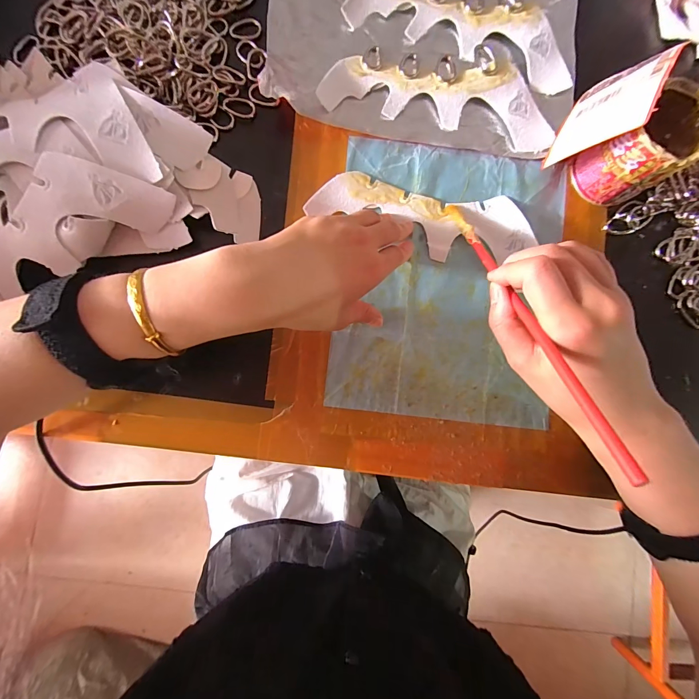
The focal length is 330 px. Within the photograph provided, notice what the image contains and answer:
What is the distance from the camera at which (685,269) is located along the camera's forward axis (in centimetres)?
31.3

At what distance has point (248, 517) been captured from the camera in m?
0.409

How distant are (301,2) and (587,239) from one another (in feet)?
1.141

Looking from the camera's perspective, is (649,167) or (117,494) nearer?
(649,167)

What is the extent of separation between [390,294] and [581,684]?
148.5cm

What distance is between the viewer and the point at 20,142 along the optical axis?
255 mm

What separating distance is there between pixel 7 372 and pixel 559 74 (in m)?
0.488

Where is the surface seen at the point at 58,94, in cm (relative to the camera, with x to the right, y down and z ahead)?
(-23.8, -20.9, 27.2)

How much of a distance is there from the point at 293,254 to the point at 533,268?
139 mm

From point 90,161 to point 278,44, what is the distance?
195 mm

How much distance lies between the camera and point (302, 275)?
203mm

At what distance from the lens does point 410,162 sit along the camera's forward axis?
1.020ft

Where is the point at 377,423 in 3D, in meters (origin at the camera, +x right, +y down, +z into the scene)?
(0.025, 0.065, 0.295)

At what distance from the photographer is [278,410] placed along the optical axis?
291 millimetres

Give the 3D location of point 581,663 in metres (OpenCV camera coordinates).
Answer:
(0.733, 0.991, 1.053)

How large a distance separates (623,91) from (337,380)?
0.328 metres

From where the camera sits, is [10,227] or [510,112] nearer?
[10,227]

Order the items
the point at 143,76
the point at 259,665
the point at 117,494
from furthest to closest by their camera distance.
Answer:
the point at 117,494 → the point at 143,76 → the point at 259,665

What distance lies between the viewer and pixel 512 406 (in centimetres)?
30.0

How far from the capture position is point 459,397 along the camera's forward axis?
29.9cm

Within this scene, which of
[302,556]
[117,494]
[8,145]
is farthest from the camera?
[117,494]

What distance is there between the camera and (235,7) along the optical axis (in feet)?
1.026

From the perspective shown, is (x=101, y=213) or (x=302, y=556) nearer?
(x=101, y=213)
